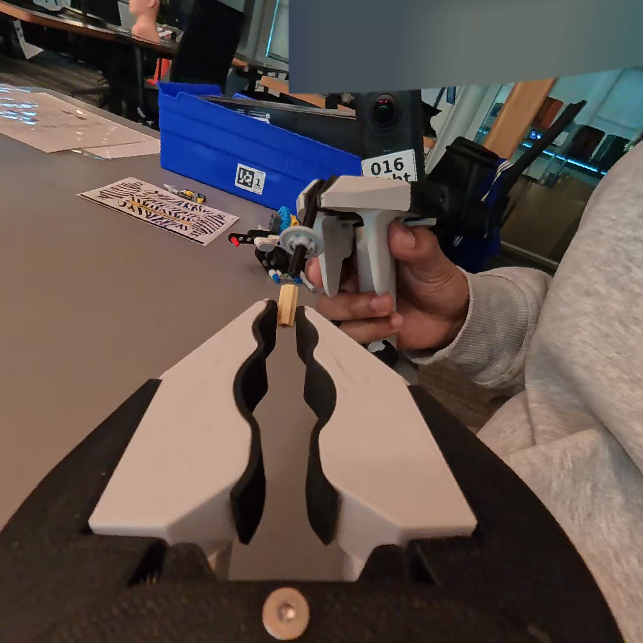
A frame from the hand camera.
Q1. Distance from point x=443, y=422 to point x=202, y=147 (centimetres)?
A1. 54.9

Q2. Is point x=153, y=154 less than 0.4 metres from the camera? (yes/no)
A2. No.

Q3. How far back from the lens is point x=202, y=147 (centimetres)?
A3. 53.5

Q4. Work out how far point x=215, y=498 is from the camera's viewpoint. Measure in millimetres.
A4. 65

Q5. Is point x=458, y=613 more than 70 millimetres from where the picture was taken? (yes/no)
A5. No.

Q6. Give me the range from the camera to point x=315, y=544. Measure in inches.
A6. 7.1

